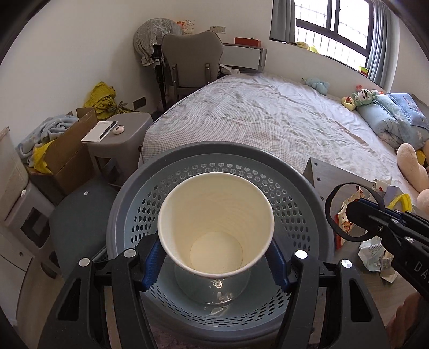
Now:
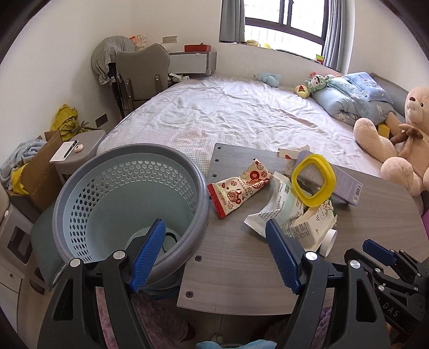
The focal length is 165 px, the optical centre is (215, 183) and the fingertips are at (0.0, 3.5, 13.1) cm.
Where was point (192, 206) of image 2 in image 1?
[292, 228]
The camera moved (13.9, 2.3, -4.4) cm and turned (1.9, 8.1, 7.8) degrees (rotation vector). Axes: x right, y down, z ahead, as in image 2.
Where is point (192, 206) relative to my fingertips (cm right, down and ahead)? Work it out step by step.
In image 1: (292, 228)
Lens distortion: too large to triangulate
Estimated depth ≈ 29.2 cm
Right of the camera = (x − centre x) × depth / focal length = (192 − 215) × 29.2 / 165 = -4.1 cm
Down from the camera = (y − centre y) × depth / focal length = (206 − 183) × 29.2 / 165 = 4.1 cm
Offset = (right, down, depth) − fingertips = (-4.1, 4.1, 29.2) − (0.0, 3.5, 13.1) = (-4.1, 0.6, 16.1) cm
Would closing now pinch that exact spot? no
